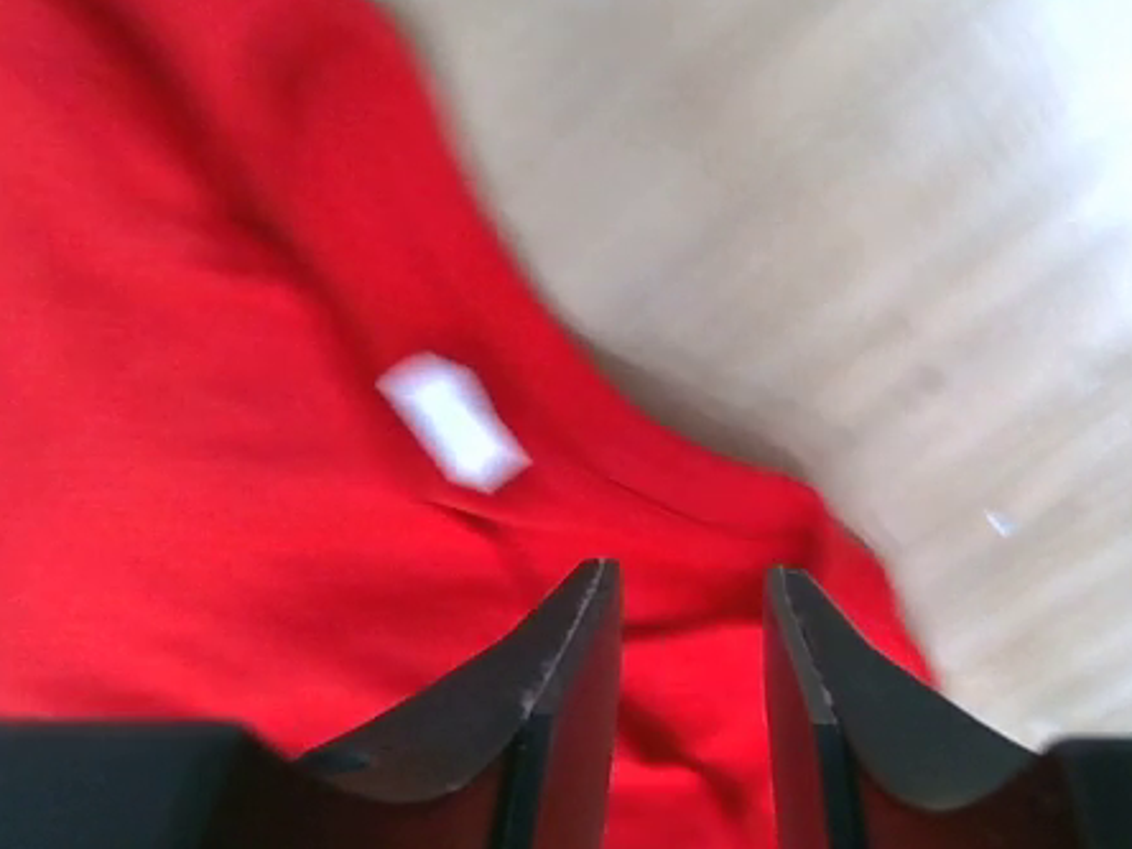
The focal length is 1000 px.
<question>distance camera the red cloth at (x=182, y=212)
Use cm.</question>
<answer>Its depth is about 21.2 cm.</answer>
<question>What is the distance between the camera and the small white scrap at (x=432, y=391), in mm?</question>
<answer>Close to 220 mm.</answer>
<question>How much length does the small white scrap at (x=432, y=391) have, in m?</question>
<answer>It comes to about 0.034 m.</answer>
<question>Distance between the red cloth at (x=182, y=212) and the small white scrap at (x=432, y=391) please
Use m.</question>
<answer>That's roughly 0.064 m.</answer>
